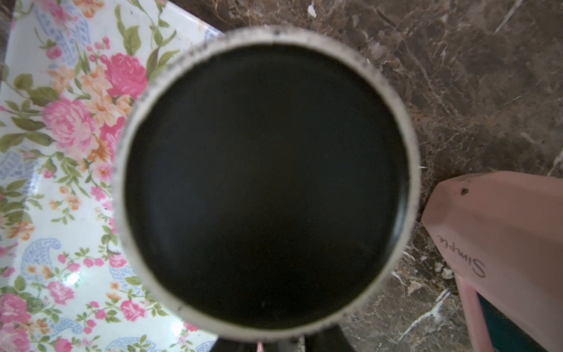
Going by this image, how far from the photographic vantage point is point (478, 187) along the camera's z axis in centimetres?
12.9

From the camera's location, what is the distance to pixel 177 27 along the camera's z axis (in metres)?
0.120

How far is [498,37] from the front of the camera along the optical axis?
14.5 centimetres

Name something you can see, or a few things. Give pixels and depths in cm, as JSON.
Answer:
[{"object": "pink cup", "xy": [502, 243], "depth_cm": 10.4}]

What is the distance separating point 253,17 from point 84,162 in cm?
14.5

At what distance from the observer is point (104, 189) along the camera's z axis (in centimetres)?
13.8

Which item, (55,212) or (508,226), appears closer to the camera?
(508,226)

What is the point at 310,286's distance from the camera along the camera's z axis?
0.190 feet

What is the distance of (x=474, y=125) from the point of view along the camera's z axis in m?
0.158

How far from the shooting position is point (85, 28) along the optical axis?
0.117m

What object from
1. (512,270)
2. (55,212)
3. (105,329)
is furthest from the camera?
(105,329)

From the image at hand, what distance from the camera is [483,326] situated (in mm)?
133

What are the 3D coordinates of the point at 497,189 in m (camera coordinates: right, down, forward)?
(0.132, 0.009, 0.120)

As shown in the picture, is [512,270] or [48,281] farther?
[48,281]

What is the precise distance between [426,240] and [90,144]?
0.275 m

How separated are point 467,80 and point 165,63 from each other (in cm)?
21.8

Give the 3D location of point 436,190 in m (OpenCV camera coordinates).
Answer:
(0.125, 0.012, 0.159)

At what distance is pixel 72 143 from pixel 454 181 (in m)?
0.272
